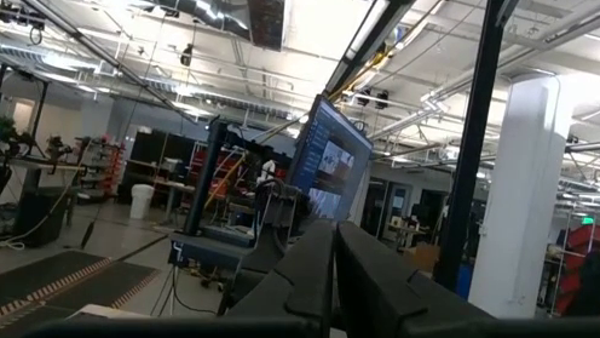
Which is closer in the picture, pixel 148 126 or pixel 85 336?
pixel 85 336

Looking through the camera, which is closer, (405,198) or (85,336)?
(85,336)

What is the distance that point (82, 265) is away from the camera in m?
3.458

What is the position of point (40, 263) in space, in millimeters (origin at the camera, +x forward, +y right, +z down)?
(3269, -2192, 798)

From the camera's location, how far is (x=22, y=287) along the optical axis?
2.763 meters

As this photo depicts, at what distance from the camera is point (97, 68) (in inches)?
205.20

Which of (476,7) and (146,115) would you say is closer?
(476,7)

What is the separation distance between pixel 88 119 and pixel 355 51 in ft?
13.626

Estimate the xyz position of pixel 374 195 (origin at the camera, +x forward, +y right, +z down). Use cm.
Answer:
(548.8, 103.9, 37.3)

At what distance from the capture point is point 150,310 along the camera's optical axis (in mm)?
2873

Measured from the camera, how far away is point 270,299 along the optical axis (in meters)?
0.063

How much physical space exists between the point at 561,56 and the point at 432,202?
254.6cm

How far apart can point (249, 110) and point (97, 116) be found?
210.6cm

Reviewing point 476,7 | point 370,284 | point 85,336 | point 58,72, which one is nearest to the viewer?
point 85,336

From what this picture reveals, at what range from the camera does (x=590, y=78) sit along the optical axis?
3560 millimetres

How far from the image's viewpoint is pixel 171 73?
18.112 ft

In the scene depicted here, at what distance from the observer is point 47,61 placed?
5092mm

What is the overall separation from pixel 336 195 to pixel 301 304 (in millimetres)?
1425

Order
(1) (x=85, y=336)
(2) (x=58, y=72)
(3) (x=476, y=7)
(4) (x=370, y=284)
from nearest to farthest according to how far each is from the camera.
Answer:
(1) (x=85, y=336)
(4) (x=370, y=284)
(3) (x=476, y=7)
(2) (x=58, y=72)

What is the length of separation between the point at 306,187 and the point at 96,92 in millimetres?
5135

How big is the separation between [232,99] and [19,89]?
8.973 ft

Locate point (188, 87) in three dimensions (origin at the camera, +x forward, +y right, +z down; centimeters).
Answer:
(550.0, -157.6, -114.0)

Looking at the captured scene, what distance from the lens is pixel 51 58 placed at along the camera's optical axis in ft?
16.737
